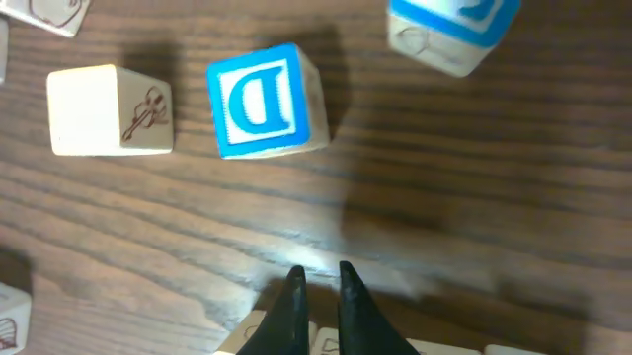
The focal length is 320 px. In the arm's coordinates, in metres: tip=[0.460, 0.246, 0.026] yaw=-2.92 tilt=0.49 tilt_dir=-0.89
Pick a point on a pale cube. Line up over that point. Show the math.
Pale cube: pixel (16, 331)
Spot straight below the gripper: (331, 266)
Error right in the image: about -0.159 m
Error up in the image: about -0.044 m
Image right, in the arm's axes = (cos(yaw), sin(yaw)) = (cos(-2.92), sin(-2.92)) = (-0.976, -0.220)
Image up, in the arm's axes = (-sin(yaw), cos(yaw)) = (0.220, -0.976)
Move = error right * image right + error up * image up = -0.159 * (-0.976, -0.220) + (-0.044) * (0.220, -0.976) = (0.146, 0.078) m
New position = tip + move = (0.460, 0.246) + (0.146, 0.078) = (0.606, 0.324) m
Length of the move = sqrt(0.146^2 + 0.078^2) = 0.166 m
Lined up before moving (within 0.02 m)? 0.166 >= 0.02, so no
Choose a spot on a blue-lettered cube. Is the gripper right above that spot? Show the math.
Blue-lettered cube: pixel (446, 33)
Spot straight below the gripper: (331, 266)
Error right in the image: about 0.037 m
Error up in the image: about 0.073 m
Image right, in the arm's axes = (cos(yaw), sin(yaw)) = (cos(-2.92), sin(-2.92)) = (-0.976, -0.220)
Image up, in the arm's axes = (-sin(yaw), cos(yaw)) = (0.220, -0.976)
Move = error right * image right + error up * image up = 0.037 * (-0.976, -0.220) + 0.073 * (0.220, -0.976) = (-0.020, -0.079) m
New position = tip + move = (0.460, 0.246) + (-0.020, -0.079) = (0.440, 0.167) m
Length of the move = sqrt((-0.020)^2 + (-0.079)^2) = 0.081 m
Lined up (within 0.02 m)? 0.081 >= 0.02, so no
